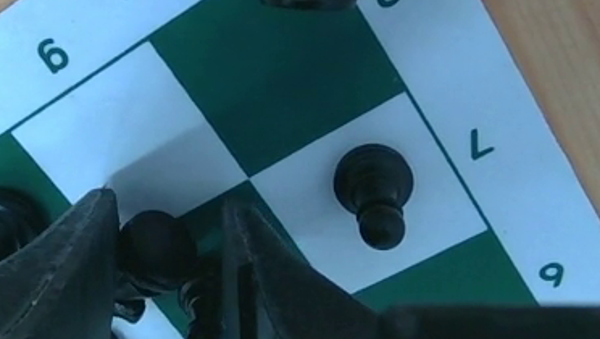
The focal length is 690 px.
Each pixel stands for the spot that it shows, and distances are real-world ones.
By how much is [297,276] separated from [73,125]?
0.224 feet

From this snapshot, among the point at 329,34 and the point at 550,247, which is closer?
the point at 329,34

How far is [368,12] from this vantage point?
13.2 centimetres

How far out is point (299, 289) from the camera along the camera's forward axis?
0.092 m

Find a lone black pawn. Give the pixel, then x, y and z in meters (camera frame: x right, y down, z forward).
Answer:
(371,184), at (0.013, 0.003, 0.138)

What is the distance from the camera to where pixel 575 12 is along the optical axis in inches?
5.33

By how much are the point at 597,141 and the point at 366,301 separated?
5.9 cm

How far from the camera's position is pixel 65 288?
0.089 meters

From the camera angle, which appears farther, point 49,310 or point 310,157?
point 310,157

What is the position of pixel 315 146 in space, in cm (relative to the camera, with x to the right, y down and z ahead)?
(0.3, -0.5, 14.5)

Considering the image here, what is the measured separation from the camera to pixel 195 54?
13.4 centimetres

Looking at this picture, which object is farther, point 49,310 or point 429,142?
point 429,142

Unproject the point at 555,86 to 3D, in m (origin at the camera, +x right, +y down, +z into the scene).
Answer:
(0.049, -0.016, 0.142)

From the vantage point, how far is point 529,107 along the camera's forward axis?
14.2cm

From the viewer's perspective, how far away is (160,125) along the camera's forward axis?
0.141m

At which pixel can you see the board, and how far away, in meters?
[454,63], 0.137 meters

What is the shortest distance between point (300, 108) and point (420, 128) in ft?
0.079

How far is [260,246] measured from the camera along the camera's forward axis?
4.31 inches

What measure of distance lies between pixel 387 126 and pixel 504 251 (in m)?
0.039
